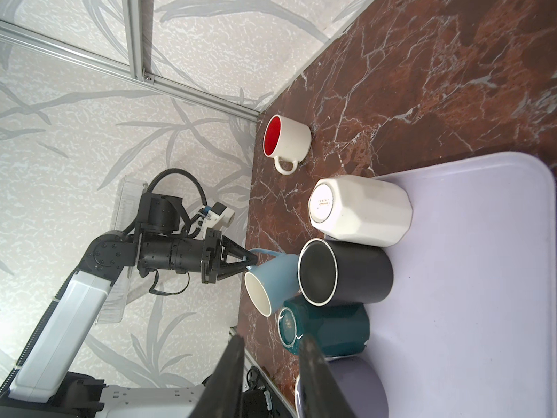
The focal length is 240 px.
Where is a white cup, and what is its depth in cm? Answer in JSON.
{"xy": [287, 137], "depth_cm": 48.8}
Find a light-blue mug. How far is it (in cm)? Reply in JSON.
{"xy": [271, 279], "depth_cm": 41.3}
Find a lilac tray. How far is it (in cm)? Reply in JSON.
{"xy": [461, 353], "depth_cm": 23.4}
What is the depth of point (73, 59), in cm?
65.6
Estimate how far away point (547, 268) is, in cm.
19.0
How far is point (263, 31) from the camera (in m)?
0.543
